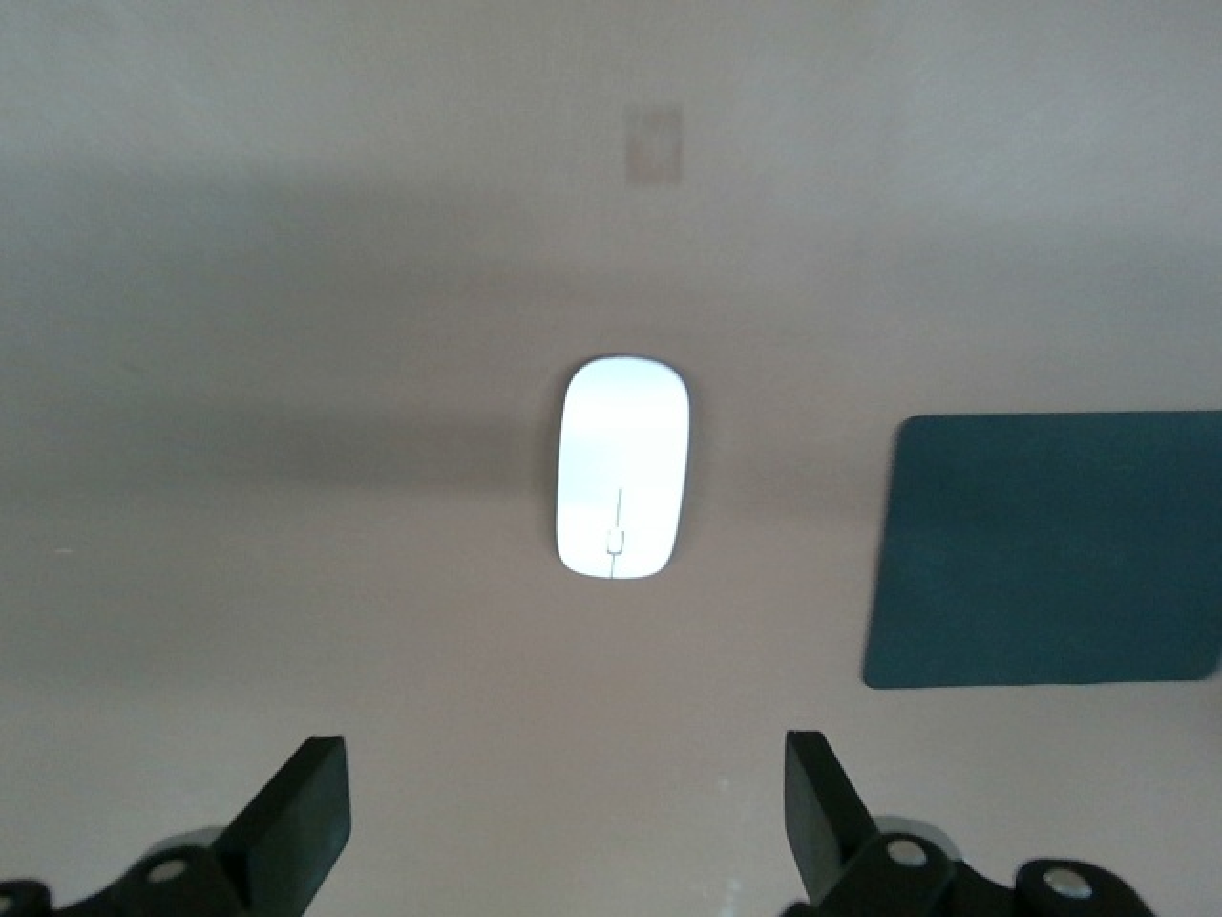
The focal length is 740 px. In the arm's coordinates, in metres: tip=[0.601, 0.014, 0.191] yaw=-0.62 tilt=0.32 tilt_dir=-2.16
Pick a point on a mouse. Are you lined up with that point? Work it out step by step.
Mouse: pixel (625, 421)
Spot straight below the gripper: (587, 435)
Error right in the image ≈ 0.018 m
Error up in the image ≈ 0.006 m
Image right, in the arm's axes = (cos(yaw), sin(yaw)) = (cos(-0.62), sin(-0.62)) = (0.814, -0.581)
Image up, in the arm's axes = (-sin(yaw), cos(yaw)) = (0.581, 0.814)
Move = error right × image right + error up × image up = 0.018 × (0.814, -0.581) + 0.006 × (0.581, 0.814) = (0.018, -0.006) m
New position = tip + move = (0.601, 0.014) + (0.018, -0.006) = (0.619, 0.008) m
Distance to move = √(0.018² + (-0.006)²) = 0.019 m
Lined up (within 0.02 m)? 0.019 < 0.02, so yes
